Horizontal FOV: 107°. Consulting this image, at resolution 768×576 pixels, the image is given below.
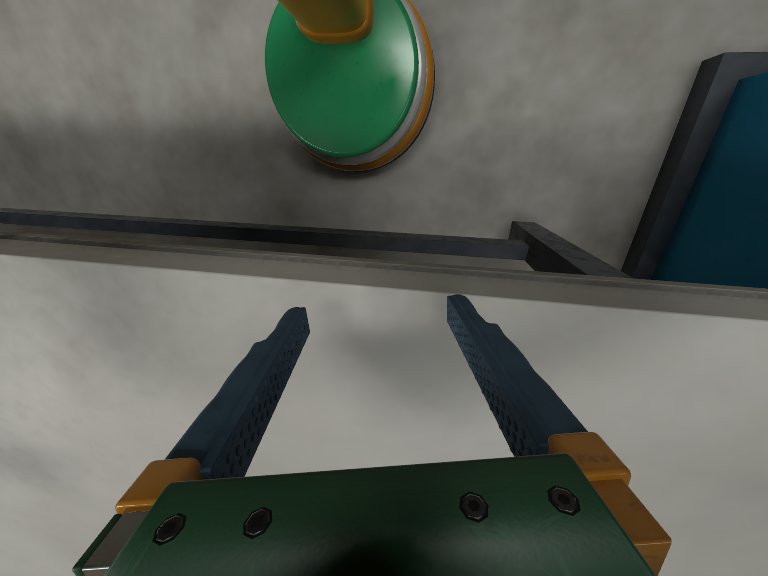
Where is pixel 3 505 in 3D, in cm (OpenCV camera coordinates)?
(-67.7, 38.7, 50.9)

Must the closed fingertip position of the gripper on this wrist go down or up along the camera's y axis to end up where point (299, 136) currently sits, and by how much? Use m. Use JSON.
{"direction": "up", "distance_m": 0.385}

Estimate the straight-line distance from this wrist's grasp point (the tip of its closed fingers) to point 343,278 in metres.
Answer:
0.087

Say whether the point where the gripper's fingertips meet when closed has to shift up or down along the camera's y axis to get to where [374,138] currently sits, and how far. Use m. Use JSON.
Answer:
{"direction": "up", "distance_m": 0.368}

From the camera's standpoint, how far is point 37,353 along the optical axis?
327 mm

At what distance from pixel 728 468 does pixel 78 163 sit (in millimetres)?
1713

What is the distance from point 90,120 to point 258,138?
599 millimetres

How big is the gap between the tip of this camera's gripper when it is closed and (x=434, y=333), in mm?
89

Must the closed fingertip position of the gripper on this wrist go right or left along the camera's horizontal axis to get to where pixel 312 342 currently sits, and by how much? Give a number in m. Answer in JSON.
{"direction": "left", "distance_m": 0.062}

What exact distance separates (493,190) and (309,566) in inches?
37.43

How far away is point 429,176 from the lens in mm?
875

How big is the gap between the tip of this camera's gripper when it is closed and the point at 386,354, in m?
0.099

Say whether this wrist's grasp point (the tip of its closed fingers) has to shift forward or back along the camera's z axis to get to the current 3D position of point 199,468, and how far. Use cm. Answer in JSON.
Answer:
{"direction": "back", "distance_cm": 9.6}

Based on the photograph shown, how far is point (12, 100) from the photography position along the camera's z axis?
973 millimetres

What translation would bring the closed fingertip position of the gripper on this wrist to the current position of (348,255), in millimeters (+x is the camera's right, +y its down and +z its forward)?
(-122, -131, 849)

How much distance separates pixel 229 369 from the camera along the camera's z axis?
11.49 inches

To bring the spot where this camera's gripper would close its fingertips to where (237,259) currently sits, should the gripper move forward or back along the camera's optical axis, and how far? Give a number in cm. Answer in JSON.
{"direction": "forward", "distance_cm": 11.5}

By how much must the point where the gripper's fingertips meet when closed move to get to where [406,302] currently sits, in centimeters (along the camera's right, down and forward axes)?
(2.2, -0.3, 6.4)

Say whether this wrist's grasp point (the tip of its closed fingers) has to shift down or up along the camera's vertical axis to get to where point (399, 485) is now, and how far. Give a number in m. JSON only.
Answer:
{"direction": "down", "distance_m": 0.021}

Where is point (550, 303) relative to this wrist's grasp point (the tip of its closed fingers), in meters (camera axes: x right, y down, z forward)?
(0.129, -0.004, 0.047)
